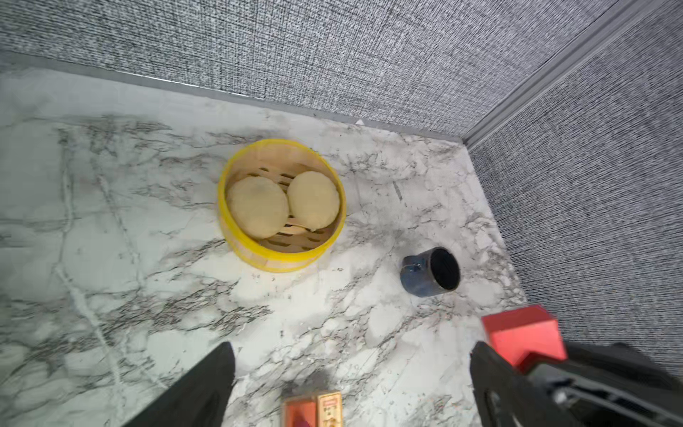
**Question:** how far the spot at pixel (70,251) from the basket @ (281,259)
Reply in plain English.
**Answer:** In the real scene, the spot at pixel (70,251) and the basket @ (281,259) are separated by 21.2 centimeters, point to point.

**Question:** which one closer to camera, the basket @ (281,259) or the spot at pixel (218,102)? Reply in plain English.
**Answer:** In the depth comparison of the basket @ (281,259) and the spot at pixel (218,102), the closer one is the basket @ (281,259).

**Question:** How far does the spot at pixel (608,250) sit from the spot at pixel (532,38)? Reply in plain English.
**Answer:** The straight-line distance between the spot at pixel (532,38) and the spot at pixel (608,250) is 42.4 centimeters.

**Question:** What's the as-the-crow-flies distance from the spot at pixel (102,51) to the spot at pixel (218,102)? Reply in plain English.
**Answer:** The real-world distance between the spot at pixel (102,51) and the spot at pixel (218,102) is approximately 14.7 centimeters.

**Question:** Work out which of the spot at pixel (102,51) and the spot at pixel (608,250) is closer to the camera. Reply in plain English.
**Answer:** Of the spot at pixel (608,250) and the spot at pixel (102,51), the one nearer the lens is the spot at pixel (102,51).

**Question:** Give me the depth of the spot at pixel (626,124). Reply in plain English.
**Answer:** The distance from the camera to the spot at pixel (626,124) is 45.0 centimeters.

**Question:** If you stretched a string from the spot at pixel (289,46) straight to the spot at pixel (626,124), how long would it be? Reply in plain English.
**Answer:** The Euclidean distance from the spot at pixel (289,46) to the spot at pixel (626,124) measures 63.0 centimeters.

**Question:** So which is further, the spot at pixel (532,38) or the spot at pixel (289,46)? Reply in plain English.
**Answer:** Depth comparison of the spot at pixel (532,38) and the spot at pixel (289,46): the farther is the spot at pixel (532,38).

